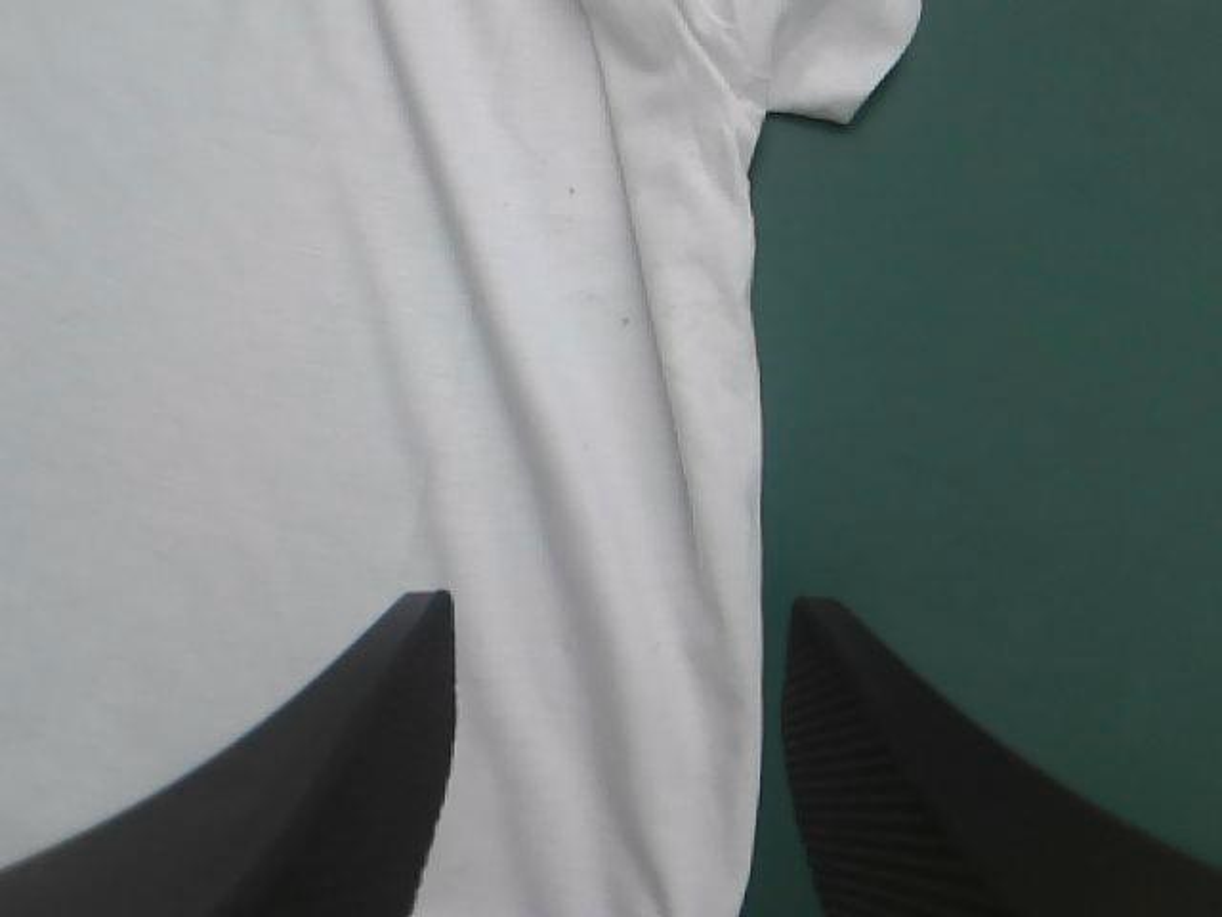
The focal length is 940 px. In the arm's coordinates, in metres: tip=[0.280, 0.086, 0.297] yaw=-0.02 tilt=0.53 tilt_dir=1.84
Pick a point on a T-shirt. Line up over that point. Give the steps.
T-shirt: at (289, 287)
Going straight down, the gripper lands at: (702, 595)
Error right in the image: about -0.156 m
Error up in the image: about 0.109 m
Image right, in the arm's axes = (cos(yaw), sin(yaw)) = (cos(-0.02), sin(-0.02)) = (1.000, -0.020)
Image up, in the arm's axes = (-sin(yaw), cos(yaw)) = (0.020, 1.000)
Move = error right * image right + error up * image up = -0.156 * (1.000, -0.020) + 0.109 * (0.020, 1.000) = (-0.154, 0.112) m
Target = tip + move = (0.280, 0.086) + (-0.154, 0.112) = (0.126, 0.198) m
Distance to move = sqrt((-0.154)^2 + 0.112^2) = 0.190 m
Lined up before the move (within 0.02 m)? 0.190 >= 0.02, so no
